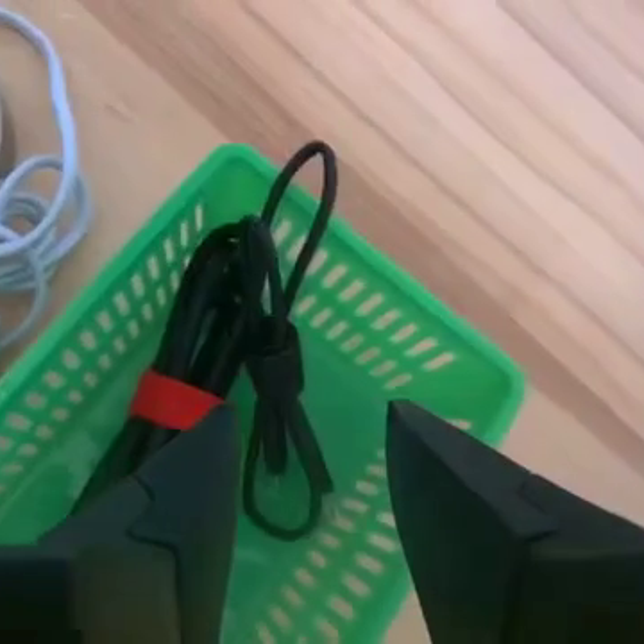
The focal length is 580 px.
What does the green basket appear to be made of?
The green basket appears to be made of plastic.

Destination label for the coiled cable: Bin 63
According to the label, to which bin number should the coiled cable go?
According to the label, the coiled cable should go to Bin 63.

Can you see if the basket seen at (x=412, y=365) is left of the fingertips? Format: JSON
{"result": false}

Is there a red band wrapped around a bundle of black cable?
Yes, a red band is wrapped around a bundle of black cable.

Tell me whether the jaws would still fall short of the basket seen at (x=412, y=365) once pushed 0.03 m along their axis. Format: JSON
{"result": true}

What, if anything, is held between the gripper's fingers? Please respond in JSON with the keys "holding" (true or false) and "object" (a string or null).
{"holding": false, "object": null}

